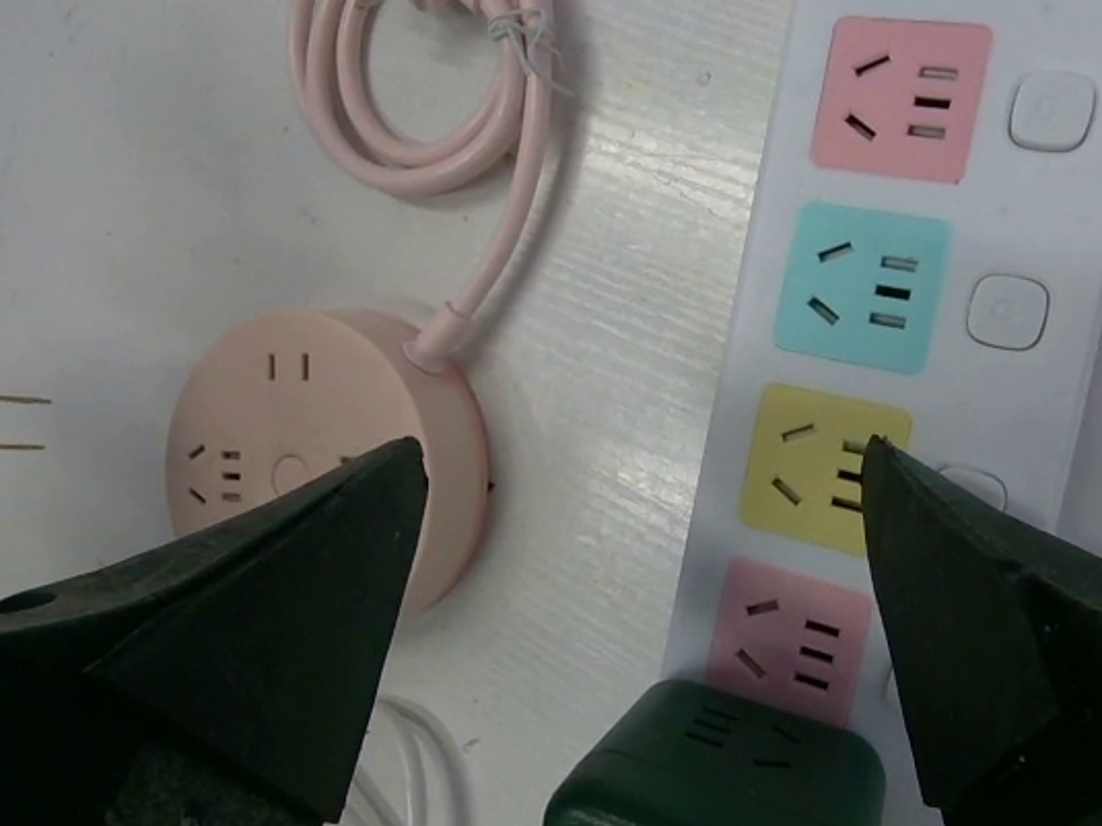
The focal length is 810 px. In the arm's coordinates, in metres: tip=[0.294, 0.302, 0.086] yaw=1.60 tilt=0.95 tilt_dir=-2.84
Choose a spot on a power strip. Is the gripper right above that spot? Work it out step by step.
Power strip: at (1063, 215)
Where the gripper would land: (715, 445)
Error right in the image ≈ 0.075 m
Error up in the image ≈ 0.050 m
Image right, in the arm's axes = (cos(yaw), sin(yaw)) = (cos(1.60), sin(1.60)) = (-0.029, 1.000)
Image up, in the arm's axes = (-sin(yaw), cos(yaw)) = (-1.000, -0.029)
Move = error right * image right + error up * image up = 0.075 * (-0.029, 1.000) + 0.050 * (-1.000, -0.029) = (-0.052, 0.074) m
Target = tip + move = (0.294, 0.302) + (-0.052, 0.074) = (0.242, 0.376) m
Distance to move = sqrt((-0.052)^2 + 0.074^2) = 0.090 m
Lined up (within 0.02 m)? 0.090 >= 0.02, so no
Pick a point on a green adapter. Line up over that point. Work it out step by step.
Green adapter: at (713, 779)
Where the gripper would land: (715, 445)
Error right in the image ≈ 0.013 m
Error up in the image ≈ -0.058 m
Image right, in the arm's axes = (cos(yaw), sin(yaw)) = (cos(1.60), sin(1.60)) = (-0.029, 1.000)
Image up, in the arm's axes = (-sin(yaw), cos(yaw)) = (-1.000, -0.029)
Move = error right * image right + error up * image up = 0.013 * (-0.029, 1.000) + (-0.058) * (-1.000, -0.029) = (0.058, 0.015) m
Target = tip + move = (0.294, 0.302) + (0.058, 0.015) = (0.352, 0.317) m
Distance to move = sqrt(0.058^2 + 0.015^2) = 0.060 m
Lined up already (within 0.02 m)? 0.060 >= 0.02, so no
